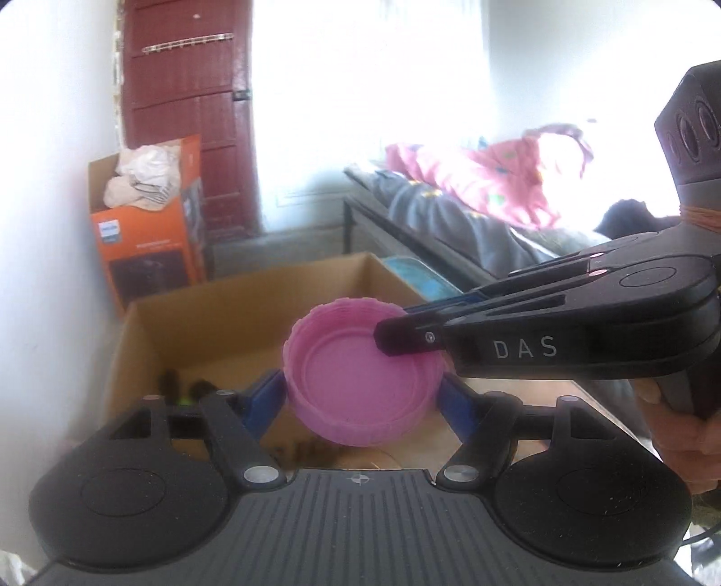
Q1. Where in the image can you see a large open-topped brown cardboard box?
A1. (149,342)

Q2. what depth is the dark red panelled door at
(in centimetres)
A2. 149.4 centimetres

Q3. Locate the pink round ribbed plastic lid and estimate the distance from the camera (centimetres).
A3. (365,383), 14.3 centimetres

